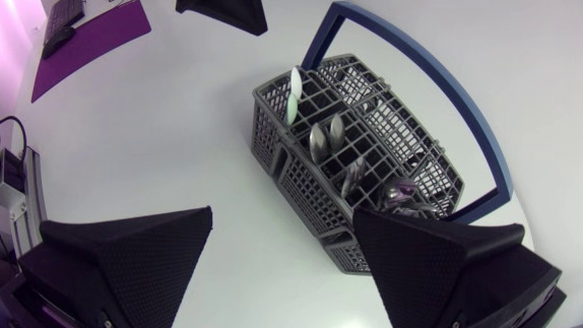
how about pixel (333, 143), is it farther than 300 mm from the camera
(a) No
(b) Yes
a
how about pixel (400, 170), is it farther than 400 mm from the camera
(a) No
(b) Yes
a
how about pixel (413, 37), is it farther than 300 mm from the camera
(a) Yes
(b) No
a
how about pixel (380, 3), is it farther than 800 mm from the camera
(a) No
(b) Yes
a
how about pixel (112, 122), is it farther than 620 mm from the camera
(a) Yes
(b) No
b
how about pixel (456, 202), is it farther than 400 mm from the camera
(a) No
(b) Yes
a
